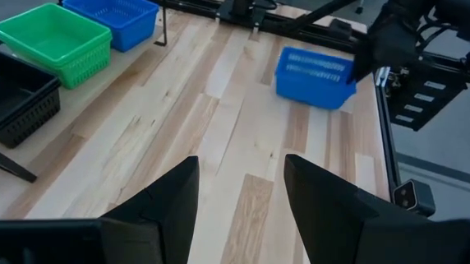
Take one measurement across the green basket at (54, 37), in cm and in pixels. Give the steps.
Real size ≈ 16.3 cm
Edges: (22, 14), (102, 68)
Apparent size = √((102 - 22)² + (68 - 14)²) = 97 px
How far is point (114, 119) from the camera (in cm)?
47.2
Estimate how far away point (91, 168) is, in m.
0.41
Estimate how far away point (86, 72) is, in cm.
44.9
